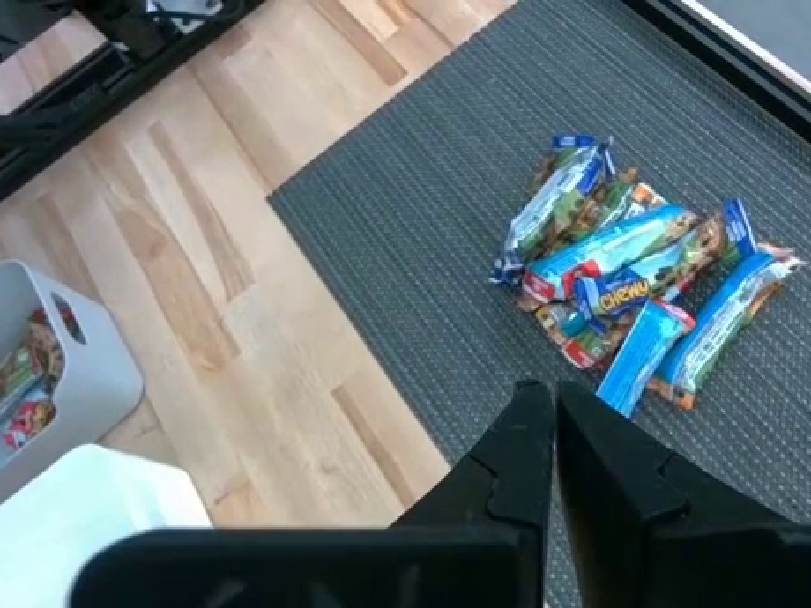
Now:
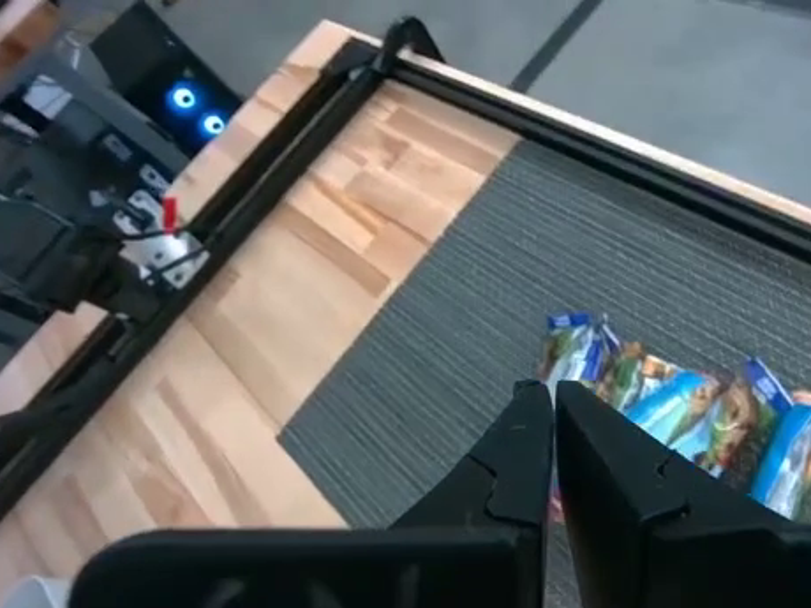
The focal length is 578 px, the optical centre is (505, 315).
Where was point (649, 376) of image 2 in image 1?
[637, 201]
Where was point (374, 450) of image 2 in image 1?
[361, 224]
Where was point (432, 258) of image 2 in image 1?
[453, 60]
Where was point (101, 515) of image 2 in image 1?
[77, 236]
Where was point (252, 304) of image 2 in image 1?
[261, 67]
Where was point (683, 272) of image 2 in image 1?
[690, 122]
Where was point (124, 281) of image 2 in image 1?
[129, 7]
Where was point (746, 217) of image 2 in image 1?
[763, 82]
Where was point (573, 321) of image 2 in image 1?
[578, 142]
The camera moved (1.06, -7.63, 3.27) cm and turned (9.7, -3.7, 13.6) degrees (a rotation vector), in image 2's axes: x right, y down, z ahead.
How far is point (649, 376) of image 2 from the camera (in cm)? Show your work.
Same point in image 1: (637, 201)
Lens distortion: small
Corrected for the turn = (637, 201) rotated by (-9.7, 3.7, -13.6) degrees = (654, 267)
Disparity in y = 267 - 376 = -109 px
Pixels from centre = 267 - 315 = -48 px
Depth = (focal length * move down - pixels from centre * move ahead) / disparity = (578 * (-7.63) - (-48) * 3.27) / (-109) = (-4410.14 - (-156.96)) / (-109) = -4253.18 / (-109) = 39.0 cm
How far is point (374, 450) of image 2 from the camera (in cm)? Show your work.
Same point in image 1: (361, 224)
Lens distortion: small
Corrected for the turn = (361, 224) rotated by (-9.7, 3.7, -13.6) degrees = (395, 353)
Disparity in y = 353 - 450 = -97 px
Pixels from centre = 353 - 315 = 38 px
Depth = (focal length * move down - pixels from centre * move ahead) / disparity = (578 * (-7.63) - 38 * 3.27) / (-97) = (-4410.14 - 124.26) / (-97) = -4534.4 / (-97) = 46.7 cm
